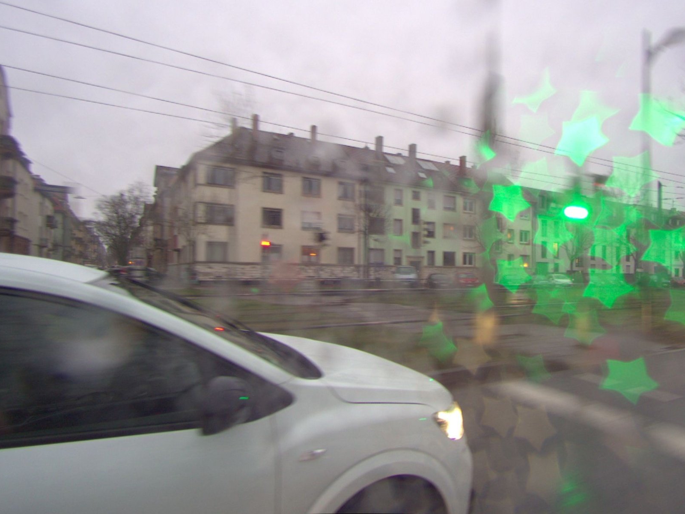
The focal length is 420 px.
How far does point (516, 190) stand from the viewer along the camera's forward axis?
55.8m

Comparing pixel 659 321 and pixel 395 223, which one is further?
pixel 395 223

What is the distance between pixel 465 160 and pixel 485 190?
565 mm

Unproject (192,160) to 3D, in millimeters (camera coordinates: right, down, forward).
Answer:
(-12975, -8028, 37244)

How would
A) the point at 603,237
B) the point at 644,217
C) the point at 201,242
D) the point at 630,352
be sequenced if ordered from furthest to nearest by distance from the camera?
the point at 603,237, the point at 201,242, the point at 644,217, the point at 630,352

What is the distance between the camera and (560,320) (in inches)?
426

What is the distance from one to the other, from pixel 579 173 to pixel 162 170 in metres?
67.5

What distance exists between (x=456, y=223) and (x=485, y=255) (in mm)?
43894

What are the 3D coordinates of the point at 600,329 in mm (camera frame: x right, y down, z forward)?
(6033, 1621, 9538)

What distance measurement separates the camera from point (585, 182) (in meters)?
7.53

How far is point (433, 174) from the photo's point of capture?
4898cm

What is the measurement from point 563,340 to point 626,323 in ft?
11.6

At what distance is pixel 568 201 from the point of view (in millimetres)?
7692

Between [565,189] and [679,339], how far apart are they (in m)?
3.76

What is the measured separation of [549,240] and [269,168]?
3997cm

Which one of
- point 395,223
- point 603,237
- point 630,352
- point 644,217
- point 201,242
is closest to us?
point 630,352

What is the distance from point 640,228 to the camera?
9.05 m

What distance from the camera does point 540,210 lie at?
56.2m

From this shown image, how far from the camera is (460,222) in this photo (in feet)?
162

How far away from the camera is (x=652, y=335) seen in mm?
8538

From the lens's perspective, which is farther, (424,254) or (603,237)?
(603,237)

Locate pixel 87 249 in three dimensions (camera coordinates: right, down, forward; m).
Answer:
(-7.37, -0.22, 12.60)

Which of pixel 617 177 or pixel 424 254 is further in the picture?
pixel 424 254
